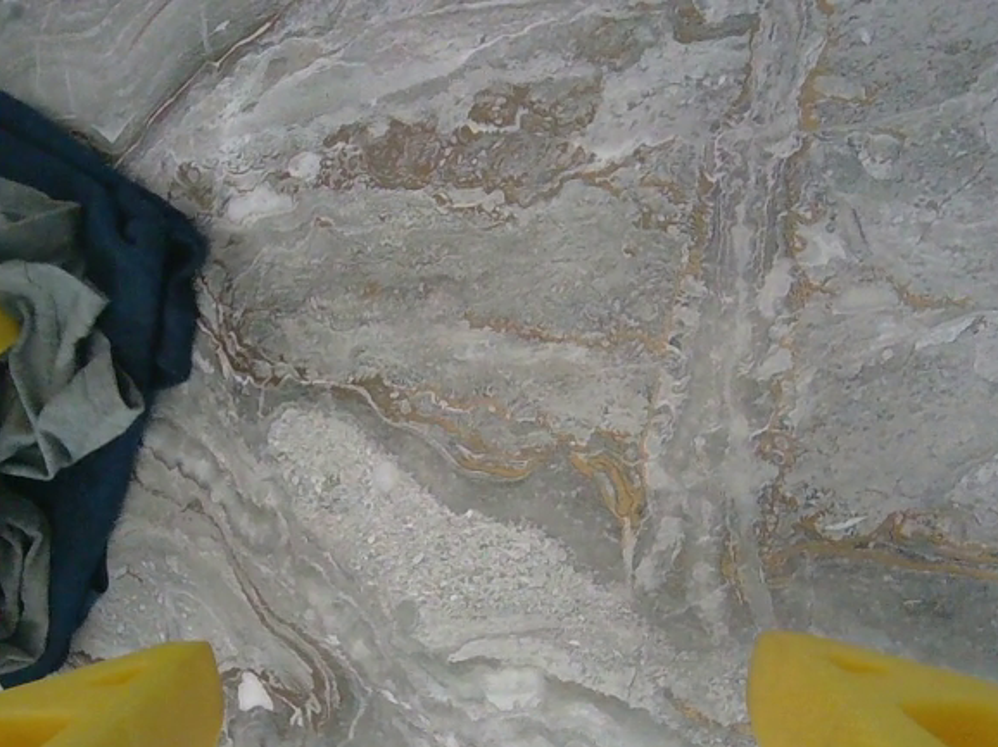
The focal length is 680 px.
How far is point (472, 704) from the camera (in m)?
0.250
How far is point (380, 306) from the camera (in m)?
0.267
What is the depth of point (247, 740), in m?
0.306
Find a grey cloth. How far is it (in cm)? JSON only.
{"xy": [28, 414], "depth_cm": 31.0}
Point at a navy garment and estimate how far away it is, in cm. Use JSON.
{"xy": [142, 249], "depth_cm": 29.6}
